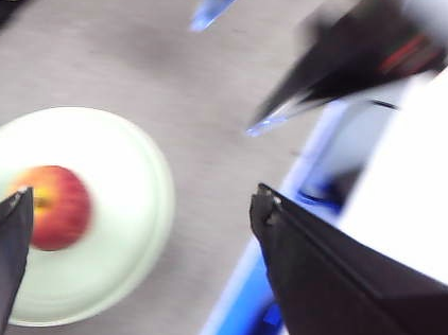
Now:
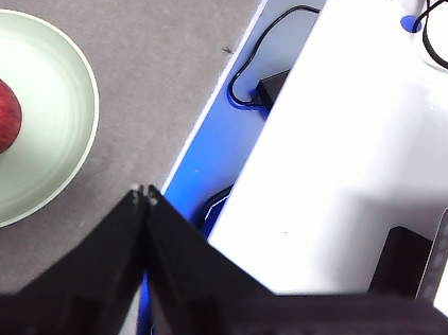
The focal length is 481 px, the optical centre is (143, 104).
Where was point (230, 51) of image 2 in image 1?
[297, 154]
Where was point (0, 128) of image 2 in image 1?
[76, 222]
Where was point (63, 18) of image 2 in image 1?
[138, 117]
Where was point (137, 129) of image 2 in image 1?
[206, 230]
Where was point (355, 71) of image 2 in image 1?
[436, 184]
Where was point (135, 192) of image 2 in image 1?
on the gripper
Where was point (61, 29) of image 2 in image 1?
[136, 127]
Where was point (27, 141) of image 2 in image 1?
[98, 235]
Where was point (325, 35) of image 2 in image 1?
[402, 144]
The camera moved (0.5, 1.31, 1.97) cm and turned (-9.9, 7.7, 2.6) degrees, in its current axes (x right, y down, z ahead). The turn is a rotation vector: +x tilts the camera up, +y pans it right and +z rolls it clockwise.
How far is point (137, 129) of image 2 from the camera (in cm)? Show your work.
In image 1: (206, 230)
Lens distortion: small
Without the rotation = (206, 230) rotated by (9.9, -7.7, -2.6) degrees = (144, 142)
Parallax in y = 142 - 129 = 13 px
Pixels from centre = 142 - 104 = 38 px
Depth = (focal length * move down - pixels from centre * move ahead) / parallax = (481 * 1.31 - 38 * 1.97) / 13 = (630.11 - 74.86) / 13 = 555.25 / 13 = 42.7 cm
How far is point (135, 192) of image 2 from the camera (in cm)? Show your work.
In image 1: it moves with the camera, so can't triangulate
Depth by eye ~ 12.5 cm
